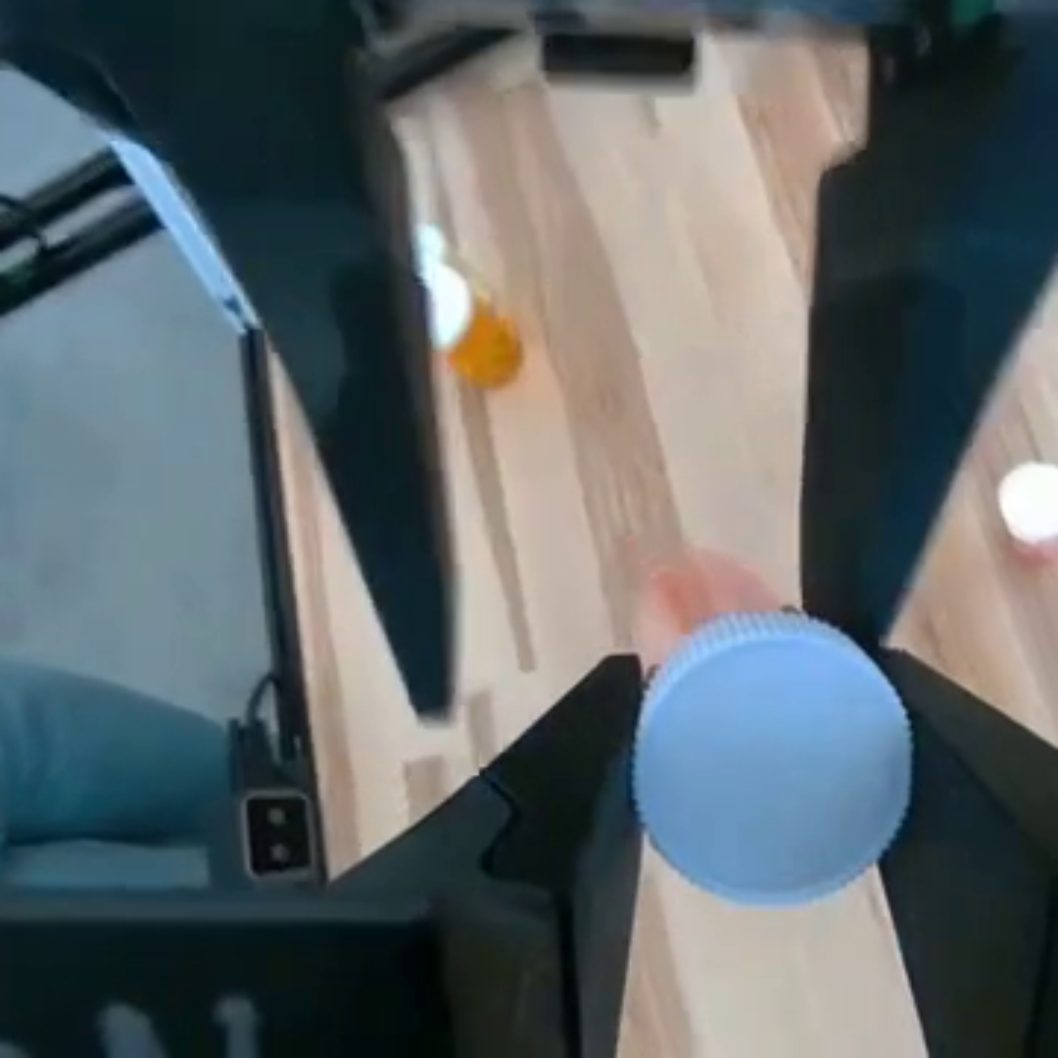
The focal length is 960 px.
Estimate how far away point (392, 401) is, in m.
0.100
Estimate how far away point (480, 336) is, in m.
0.495
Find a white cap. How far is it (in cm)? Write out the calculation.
Position in the image: (771, 765)
Endpoints: (771, 615), (771, 903)
Apparent size = 903 - 615 = 288 px
Physical size: about 2.7 cm
Distance = focal length * physical size / apparent size = 960 * 2.7 / 288 = 9.0 cm
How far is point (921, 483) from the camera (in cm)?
11.0
